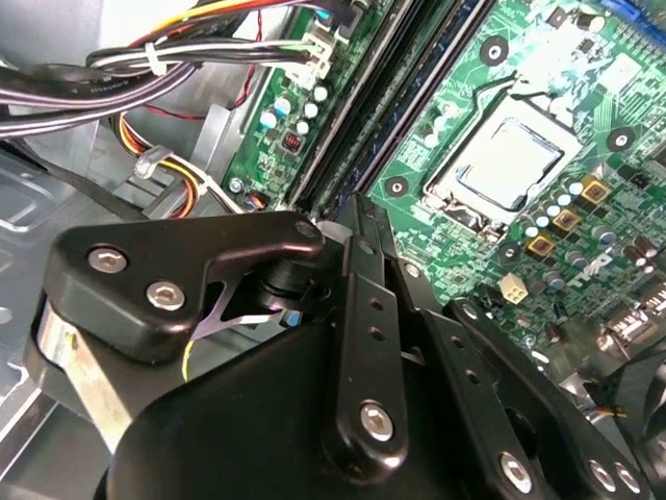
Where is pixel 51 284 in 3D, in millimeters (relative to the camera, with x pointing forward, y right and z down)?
(71, -49, 7)

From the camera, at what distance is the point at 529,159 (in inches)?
7.66

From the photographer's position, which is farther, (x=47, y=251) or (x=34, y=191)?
(x=34, y=191)

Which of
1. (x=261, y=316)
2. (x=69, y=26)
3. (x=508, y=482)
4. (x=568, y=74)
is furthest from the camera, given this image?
(x=69, y=26)

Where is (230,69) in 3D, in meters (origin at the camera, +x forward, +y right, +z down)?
(0.203, -0.050, -0.088)

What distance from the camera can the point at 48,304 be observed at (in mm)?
73

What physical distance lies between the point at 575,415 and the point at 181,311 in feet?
0.298

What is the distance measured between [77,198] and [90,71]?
5.1cm

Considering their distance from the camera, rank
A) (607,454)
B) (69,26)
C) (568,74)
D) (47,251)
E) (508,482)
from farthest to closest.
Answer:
(69,26), (568,74), (47,251), (607,454), (508,482)

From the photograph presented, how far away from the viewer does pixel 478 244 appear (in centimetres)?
22.9

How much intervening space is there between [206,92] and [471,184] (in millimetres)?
143

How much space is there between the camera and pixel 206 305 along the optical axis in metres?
0.098

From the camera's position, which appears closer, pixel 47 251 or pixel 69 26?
pixel 47 251

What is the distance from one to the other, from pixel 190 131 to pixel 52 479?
175 millimetres

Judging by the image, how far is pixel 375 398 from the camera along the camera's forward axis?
0.069 m

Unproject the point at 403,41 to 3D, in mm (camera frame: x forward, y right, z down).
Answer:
(173, 30, -86)

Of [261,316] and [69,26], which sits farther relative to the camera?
[69,26]

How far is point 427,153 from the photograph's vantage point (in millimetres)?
203

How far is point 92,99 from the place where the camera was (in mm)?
137

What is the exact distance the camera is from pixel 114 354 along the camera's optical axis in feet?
0.232

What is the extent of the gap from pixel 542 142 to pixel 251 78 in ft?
0.465

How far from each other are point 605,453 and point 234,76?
0.204 m

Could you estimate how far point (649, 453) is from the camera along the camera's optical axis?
0.589ft
